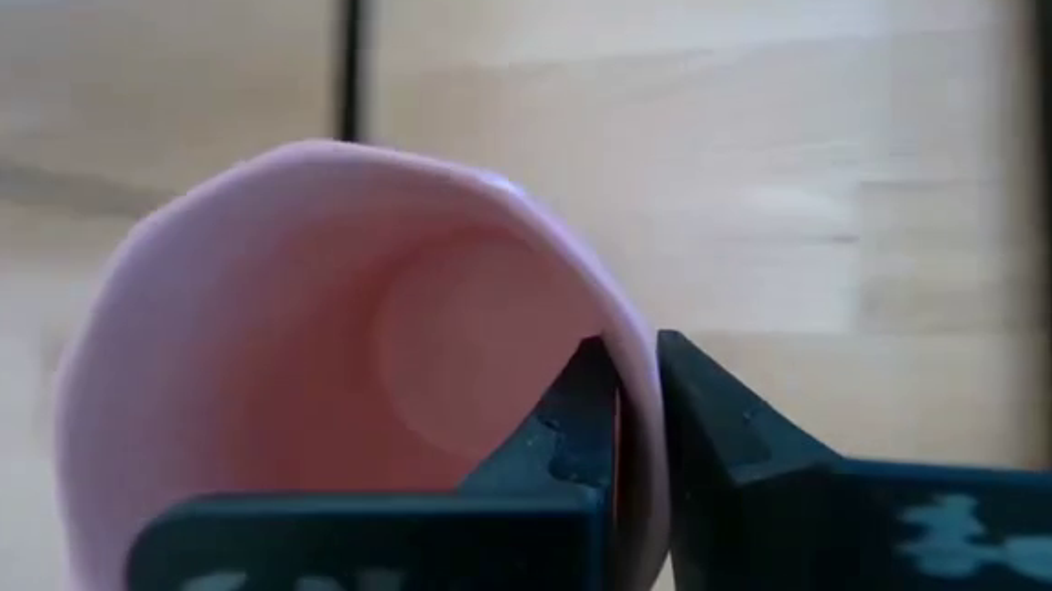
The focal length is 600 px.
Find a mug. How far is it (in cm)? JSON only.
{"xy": [354, 300], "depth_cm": 14.2}
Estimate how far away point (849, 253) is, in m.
0.187
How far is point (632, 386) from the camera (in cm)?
8.7
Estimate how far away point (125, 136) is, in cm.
23.9
